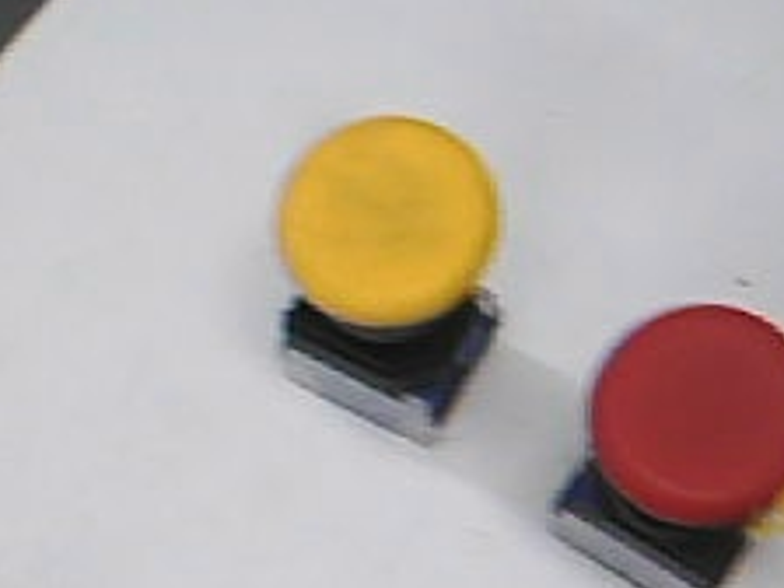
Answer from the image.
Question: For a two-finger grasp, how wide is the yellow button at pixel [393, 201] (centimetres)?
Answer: My estimate is 4 cm.

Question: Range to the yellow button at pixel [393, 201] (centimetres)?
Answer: Its depth is about 29 cm.

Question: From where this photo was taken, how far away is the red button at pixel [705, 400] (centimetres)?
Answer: Its depth is about 28 cm.

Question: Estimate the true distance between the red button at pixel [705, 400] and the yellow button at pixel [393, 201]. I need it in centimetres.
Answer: About 6 cm, straight-line.

